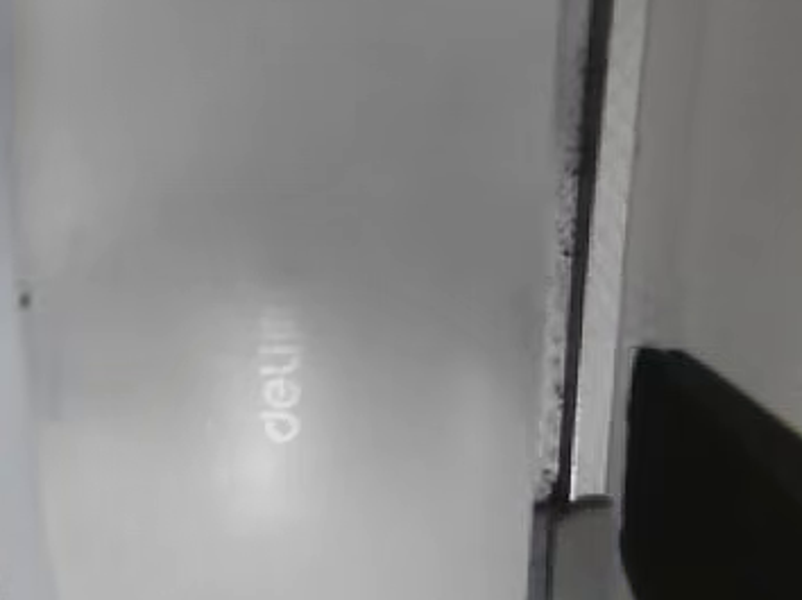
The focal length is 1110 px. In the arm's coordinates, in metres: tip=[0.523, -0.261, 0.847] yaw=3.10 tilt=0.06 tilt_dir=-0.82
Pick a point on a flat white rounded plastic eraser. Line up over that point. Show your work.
Flat white rounded plastic eraser: at (279, 243)
Going straight down, the gripper lands at: (298, 352)
Offset right in the image ≈ -0.003 m
Offset up in the image ≈ 0.014 m
Image right, in the arm's axes = (cos(yaw), sin(yaw)) = (cos(3.10), sin(3.10)) = (-0.999, 0.042)
Image up, in the arm's axes = (-sin(yaw), cos(yaw)) = (-0.042, -0.999)
Move = offset right × image right + offset up × image up = -0.003 × (-0.999, 0.042) + 0.014 × (-0.042, -0.999) = (0.002, -0.014) m
Target = tip + move = (0.523, -0.261) + (0.002, -0.014) = (0.525, -0.275) m
Distance to move = √(0.002² + (-0.014)²) = 0.014 m
Lined up to begin with (within 0.02 m)? 0.014 < 0.02, so yes
